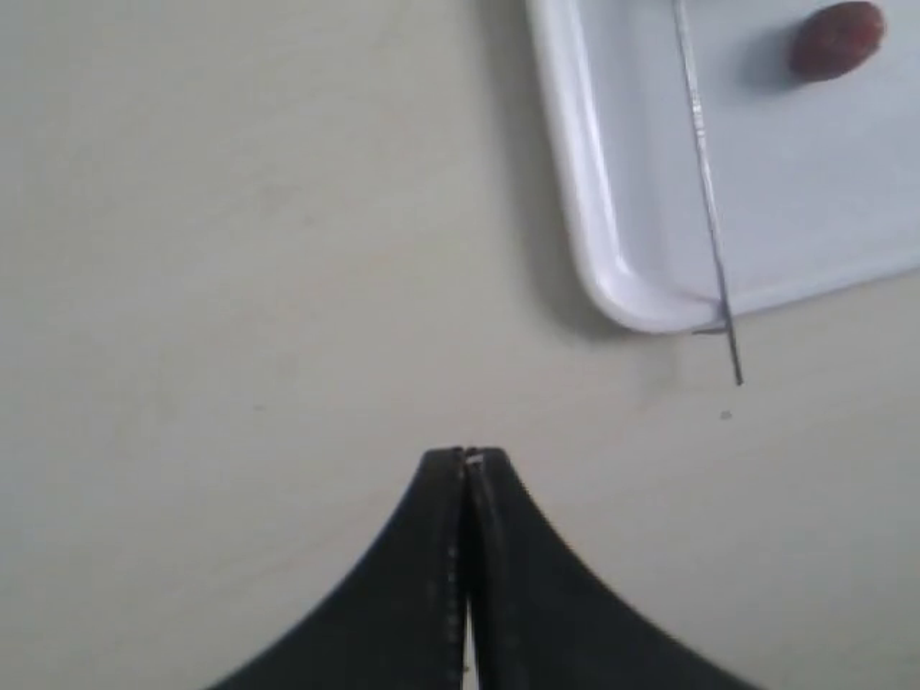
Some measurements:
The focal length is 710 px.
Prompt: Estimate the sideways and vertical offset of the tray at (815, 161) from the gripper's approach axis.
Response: Right: 12.5 centimeters, then up: 3.3 centimeters.

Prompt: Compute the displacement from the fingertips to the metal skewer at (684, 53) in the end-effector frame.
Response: Right: 7.6 centimeters, then up: 6.9 centimeters, then forward: 15.9 centimeters.

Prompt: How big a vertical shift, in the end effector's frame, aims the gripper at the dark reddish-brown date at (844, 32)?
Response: Up: 7.6 centimeters.

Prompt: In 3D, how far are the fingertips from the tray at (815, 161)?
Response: Approximately 20.1 centimeters.

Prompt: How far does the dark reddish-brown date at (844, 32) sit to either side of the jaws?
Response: Right: 12.2 centimeters.

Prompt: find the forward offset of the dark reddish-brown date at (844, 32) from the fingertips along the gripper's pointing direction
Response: Approximately 14.4 centimeters.

